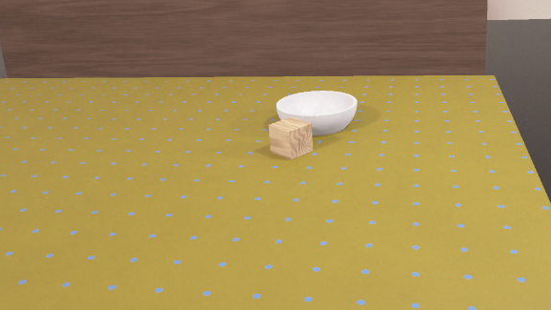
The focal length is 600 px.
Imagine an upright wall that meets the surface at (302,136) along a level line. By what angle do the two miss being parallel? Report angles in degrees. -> 0°
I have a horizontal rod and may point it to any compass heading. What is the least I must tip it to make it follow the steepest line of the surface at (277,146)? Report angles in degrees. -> 90°
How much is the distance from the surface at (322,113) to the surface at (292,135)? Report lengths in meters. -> 0.13 m
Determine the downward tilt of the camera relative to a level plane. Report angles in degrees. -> 23°
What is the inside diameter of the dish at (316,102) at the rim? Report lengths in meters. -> 0.09 m
